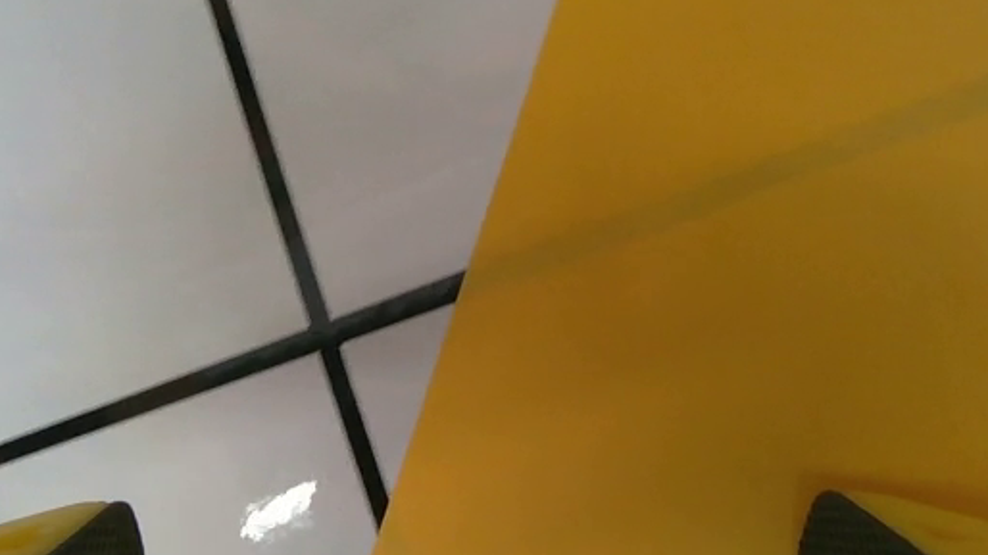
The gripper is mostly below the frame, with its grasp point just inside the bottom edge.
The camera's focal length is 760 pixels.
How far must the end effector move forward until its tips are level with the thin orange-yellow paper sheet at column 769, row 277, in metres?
That'd be 0.016 m.
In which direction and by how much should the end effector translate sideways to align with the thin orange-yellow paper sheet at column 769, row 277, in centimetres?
3.7 cm right, more or less.
